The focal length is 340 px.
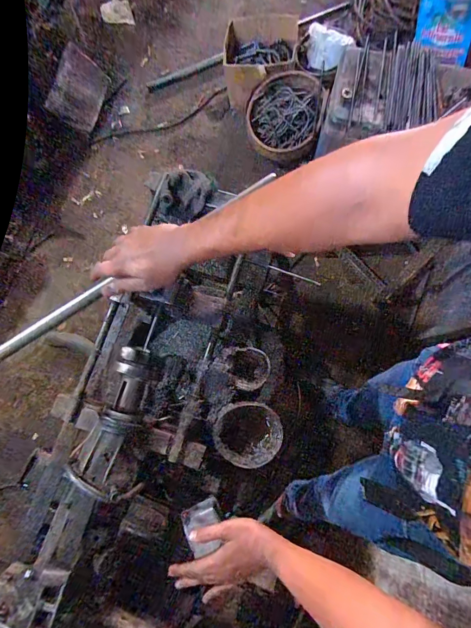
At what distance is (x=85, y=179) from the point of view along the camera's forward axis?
1.555 metres

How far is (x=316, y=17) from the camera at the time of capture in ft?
5.524

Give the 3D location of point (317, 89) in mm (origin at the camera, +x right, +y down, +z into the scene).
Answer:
(329, -904, 1357)

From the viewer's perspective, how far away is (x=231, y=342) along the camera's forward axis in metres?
0.674

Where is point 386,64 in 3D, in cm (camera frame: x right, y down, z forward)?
(50.7, -83.7, 113.0)

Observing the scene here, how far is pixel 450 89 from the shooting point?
3.601ft

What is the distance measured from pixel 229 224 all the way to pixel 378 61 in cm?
120.0

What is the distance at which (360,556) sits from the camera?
3.292ft

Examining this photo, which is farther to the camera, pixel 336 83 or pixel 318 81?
pixel 318 81

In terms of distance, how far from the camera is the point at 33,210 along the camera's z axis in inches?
58.14

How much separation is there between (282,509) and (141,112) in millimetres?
1850

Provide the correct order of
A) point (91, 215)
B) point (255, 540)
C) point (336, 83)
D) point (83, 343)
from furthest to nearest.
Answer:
point (91, 215)
point (83, 343)
point (336, 83)
point (255, 540)

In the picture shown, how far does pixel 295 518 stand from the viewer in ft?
3.568

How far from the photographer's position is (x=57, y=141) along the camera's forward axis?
154.1 cm

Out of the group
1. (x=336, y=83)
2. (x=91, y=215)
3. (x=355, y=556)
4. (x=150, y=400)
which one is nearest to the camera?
(x=150, y=400)

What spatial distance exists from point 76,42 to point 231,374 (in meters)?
1.682

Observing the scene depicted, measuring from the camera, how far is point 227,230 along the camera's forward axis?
35.1cm

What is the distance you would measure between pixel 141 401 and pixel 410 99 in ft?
4.155

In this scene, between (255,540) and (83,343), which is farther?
(83,343)

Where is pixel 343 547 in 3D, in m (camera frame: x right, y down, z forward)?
(0.329, 0.711, 1.024)

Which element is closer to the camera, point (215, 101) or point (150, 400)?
point (150, 400)

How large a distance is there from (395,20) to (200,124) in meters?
1.056

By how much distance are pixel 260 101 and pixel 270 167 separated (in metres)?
0.258
